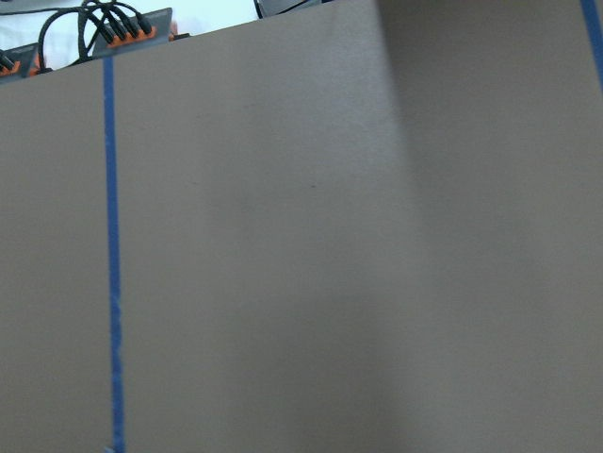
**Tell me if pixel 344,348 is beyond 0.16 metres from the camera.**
Yes.

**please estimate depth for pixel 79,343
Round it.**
36 centimetres.

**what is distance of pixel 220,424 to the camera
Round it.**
33 centimetres.

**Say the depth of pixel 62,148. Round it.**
40 centimetres.

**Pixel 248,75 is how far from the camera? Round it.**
38 centimetres.

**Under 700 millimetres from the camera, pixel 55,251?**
Yes.

